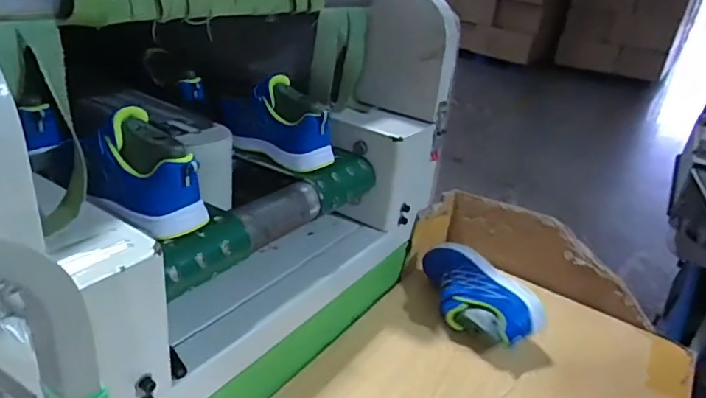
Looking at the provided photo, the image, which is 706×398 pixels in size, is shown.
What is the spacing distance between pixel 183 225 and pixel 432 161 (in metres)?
0.492

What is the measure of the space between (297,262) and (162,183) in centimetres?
27.9

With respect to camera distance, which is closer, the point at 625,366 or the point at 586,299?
the point at 625,366

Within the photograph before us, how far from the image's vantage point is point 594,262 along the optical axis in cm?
96.9

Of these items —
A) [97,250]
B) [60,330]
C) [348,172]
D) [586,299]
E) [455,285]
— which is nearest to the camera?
[60,330]

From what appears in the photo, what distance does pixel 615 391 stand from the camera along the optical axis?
0.793 m

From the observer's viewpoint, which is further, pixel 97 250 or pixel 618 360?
pixel 618 360

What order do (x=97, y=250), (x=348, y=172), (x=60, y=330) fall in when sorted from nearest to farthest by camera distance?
(x=60, y=330) → (x=97, y=250) → (x=348, y=172)

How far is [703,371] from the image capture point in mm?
1190

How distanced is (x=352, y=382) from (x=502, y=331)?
240 millimetres

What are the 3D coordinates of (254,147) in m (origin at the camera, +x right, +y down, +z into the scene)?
(-0.147, -0.078, 0.792)

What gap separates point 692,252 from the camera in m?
1.114

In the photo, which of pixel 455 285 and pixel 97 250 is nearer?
pixel 97 250

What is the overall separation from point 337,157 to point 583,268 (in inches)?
19.88

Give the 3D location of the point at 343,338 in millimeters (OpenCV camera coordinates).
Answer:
(-16, 222, 845)

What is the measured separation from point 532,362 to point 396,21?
1.904ft

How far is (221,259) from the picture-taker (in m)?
0.599

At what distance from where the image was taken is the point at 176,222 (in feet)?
1.862

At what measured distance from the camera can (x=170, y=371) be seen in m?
0.535

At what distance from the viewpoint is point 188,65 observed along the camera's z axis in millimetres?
920

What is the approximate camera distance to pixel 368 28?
2.906 feet

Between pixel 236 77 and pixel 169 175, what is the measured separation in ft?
1.922

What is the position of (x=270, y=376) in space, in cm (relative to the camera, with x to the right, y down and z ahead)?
(-12.1, 26.1, 77.9)
